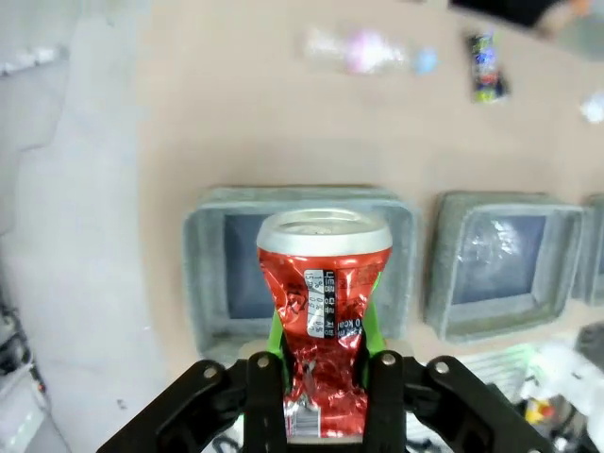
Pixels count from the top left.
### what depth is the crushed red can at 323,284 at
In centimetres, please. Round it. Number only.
11

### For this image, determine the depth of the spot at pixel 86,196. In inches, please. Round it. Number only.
49

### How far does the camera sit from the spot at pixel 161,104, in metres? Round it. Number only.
0.41

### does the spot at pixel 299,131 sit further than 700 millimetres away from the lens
no

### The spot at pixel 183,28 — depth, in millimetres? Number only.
385

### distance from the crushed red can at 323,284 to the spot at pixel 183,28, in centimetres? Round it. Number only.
44

